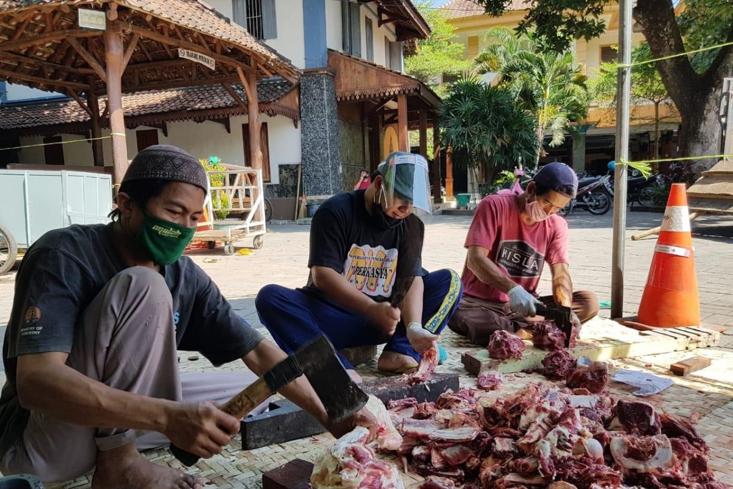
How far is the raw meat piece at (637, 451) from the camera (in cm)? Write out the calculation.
Edge pixels: (611, 454), (673, 453)
Actual size: about 21.5 cm
Size in pixels = sqrt((673 - 611)^2 + (454 - 453)^2) = 62 px
Focal length: about 530 px
Distance = focal length * actual size / size in pixels = 530 * 21.5 / 62 = 183.8 cm
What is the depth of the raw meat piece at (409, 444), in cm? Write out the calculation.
Edge pixels: (398, 453), (420, 441)
Actual size: about 10.0 cm
Size in pixels = sqrt((420 - 398)^2 + (453 - 441)^2) = 25 px
Distance = focal length * actual size / size in pixels = 530 * 10.0 / 25 = 212.0 cm
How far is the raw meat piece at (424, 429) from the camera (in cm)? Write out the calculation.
Edge pixels: (401, 425), (444, 426)
Actual size: about 17.4 cm
Size in pixels = sqrt((444 - 401)^2 + (426 - 425)^2) = 43 px
Distance = focal length * actual size / size in pixels = 530 * 17.4 / 43 = 214.5 cm
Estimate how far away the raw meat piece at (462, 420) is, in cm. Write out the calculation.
Edge pixels: (448, 424), (480, 426)
Actual size: about 13.3 cm
Size in pixels = sqrt((480 - 448)^2 + (426 - 424)^2) = 32 px
Distance = focal length * actual size / size in pixels = 530 * 13.3 / 32 = 220.3 cm
